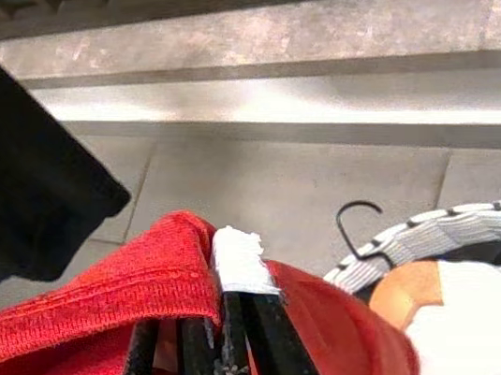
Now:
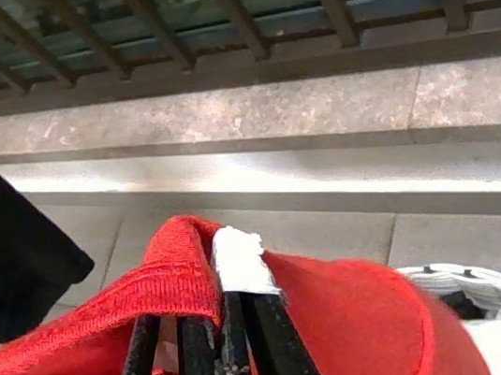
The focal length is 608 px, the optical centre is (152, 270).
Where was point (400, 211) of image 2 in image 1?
[456, 146]
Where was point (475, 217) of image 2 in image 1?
out of view
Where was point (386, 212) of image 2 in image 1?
[440, 147]
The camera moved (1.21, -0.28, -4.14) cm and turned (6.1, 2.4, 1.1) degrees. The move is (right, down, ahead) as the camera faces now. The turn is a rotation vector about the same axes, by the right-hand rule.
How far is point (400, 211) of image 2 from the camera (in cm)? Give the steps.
In image 1: (456, 146)
Lens distortion: small
Corrected for the turn = (456, 146) rotated by (-6.1, -2.4, -1.1) degrees = (419, 209)
Shift in x = 419 - 400 = 19 px
Pixels from centre = 419 - 152 = 267 px
Depth = (focal length * move right - pixels from centre * move ahead) / shift = (608 * 1.21 - 267 * (-4.14)) / 19 = (735.68 - (-1105.38)) / 19 = 1841.06 / 19 = 96.9 cm
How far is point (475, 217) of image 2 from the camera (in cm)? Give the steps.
In image 1: out of view, so can't triangulate
Estimated depth: about 88.6 cm
